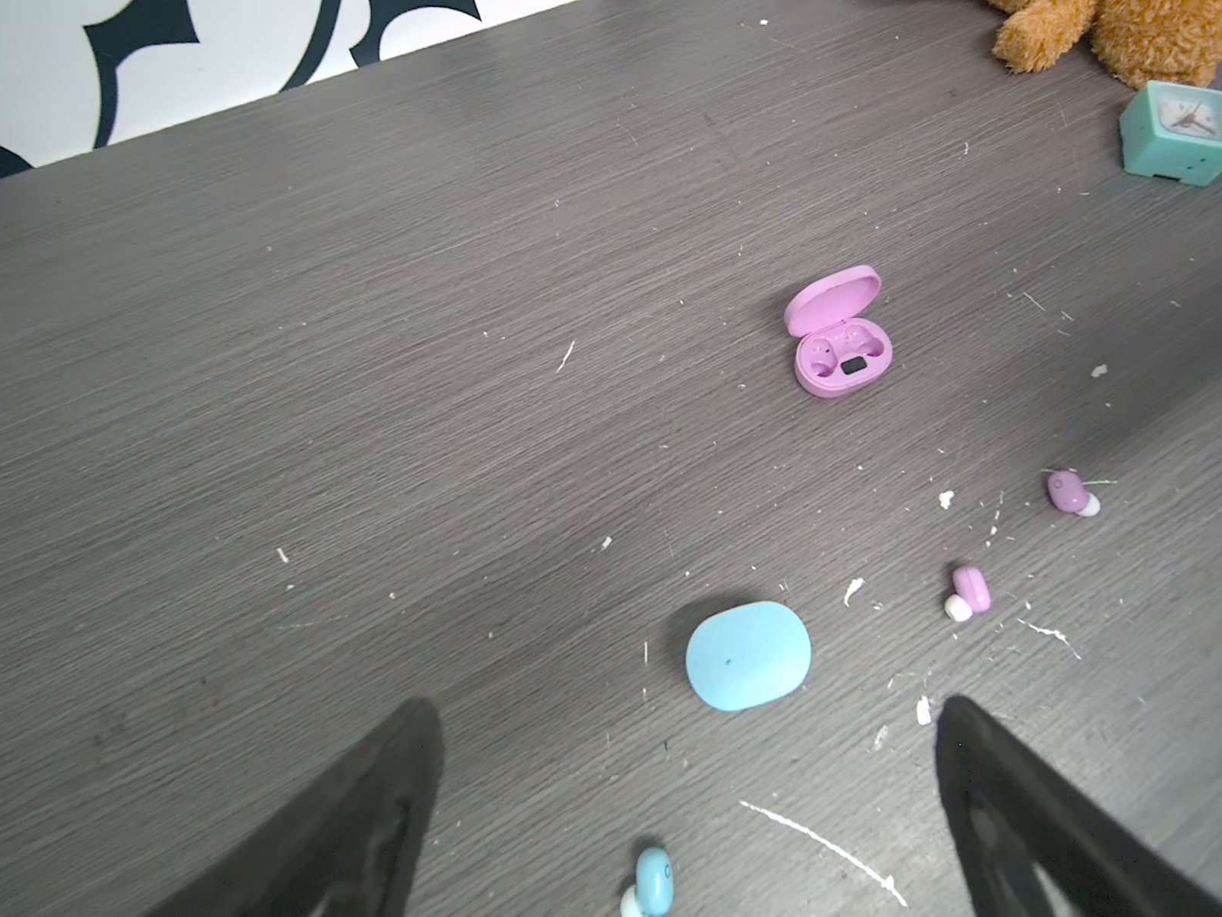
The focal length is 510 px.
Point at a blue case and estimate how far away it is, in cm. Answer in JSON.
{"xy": [745, 653], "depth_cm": 23.4}
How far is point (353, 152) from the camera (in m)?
0.408
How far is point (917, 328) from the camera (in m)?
0.335
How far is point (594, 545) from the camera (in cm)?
28.1
